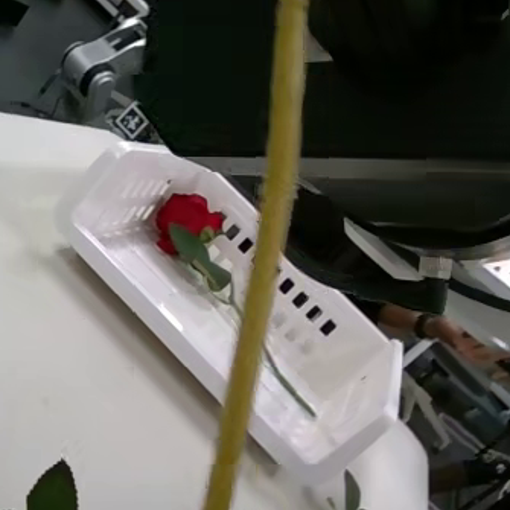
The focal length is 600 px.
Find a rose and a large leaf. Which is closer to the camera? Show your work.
Rose: at (192, 213), depth ≈ 73.0 cm
Large leaf: at (54, 504), depth ≈ 29.9 cm
Compare the depths: 29.9 < 73.0
Answer: large leaf
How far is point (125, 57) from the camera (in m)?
2.099
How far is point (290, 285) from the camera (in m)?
0.781
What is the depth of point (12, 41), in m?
3.689
